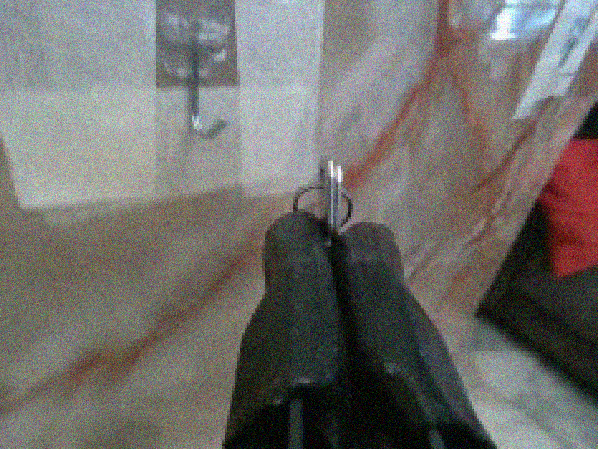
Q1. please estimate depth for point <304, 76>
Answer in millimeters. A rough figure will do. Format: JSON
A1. {"answer_mm": 124}

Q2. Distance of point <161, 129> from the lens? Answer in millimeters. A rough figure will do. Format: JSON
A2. {"answer_mm": 102}

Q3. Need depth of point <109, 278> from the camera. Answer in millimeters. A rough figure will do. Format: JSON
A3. {"answer_mm": 114}

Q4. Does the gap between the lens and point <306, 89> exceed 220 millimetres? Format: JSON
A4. {"answer": false}

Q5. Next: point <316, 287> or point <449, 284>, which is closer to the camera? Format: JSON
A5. {"answer": "point <316, 287>"}

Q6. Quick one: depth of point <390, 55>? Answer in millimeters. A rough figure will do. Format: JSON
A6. {"answer_mm": 148}

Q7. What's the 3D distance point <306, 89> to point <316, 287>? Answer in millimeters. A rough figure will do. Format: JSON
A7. {"answer_mm": 82}

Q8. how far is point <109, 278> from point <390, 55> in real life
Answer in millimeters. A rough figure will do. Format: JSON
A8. {"answer_mm": 128}

